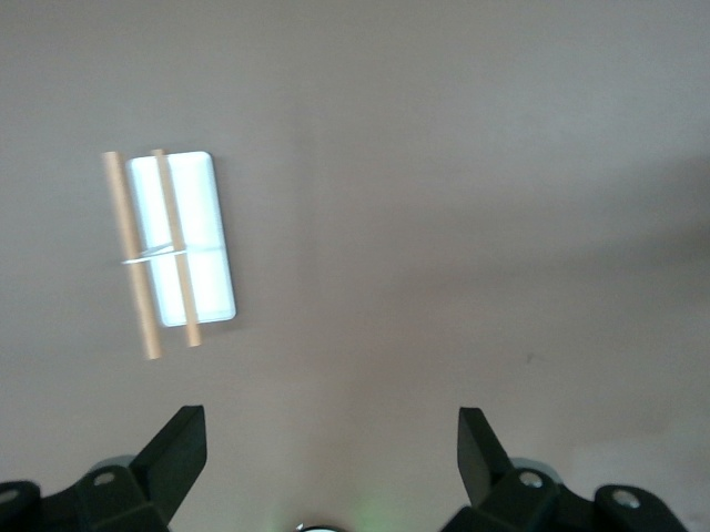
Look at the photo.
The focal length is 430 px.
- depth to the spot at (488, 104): 61.0 centimeters
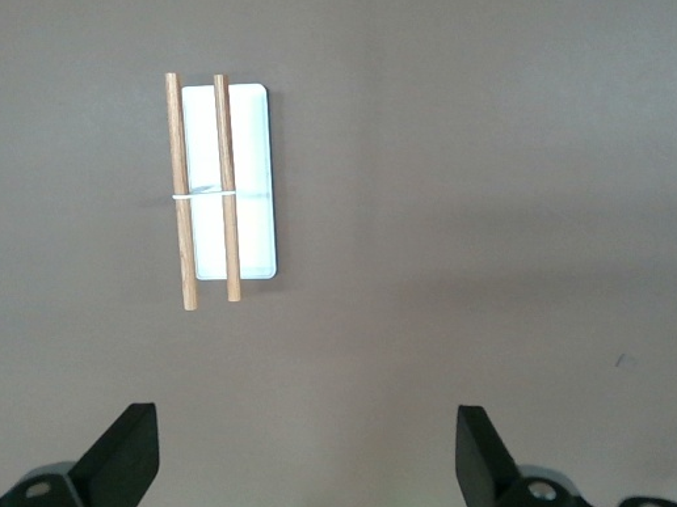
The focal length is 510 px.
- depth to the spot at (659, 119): 60.8 centimeters
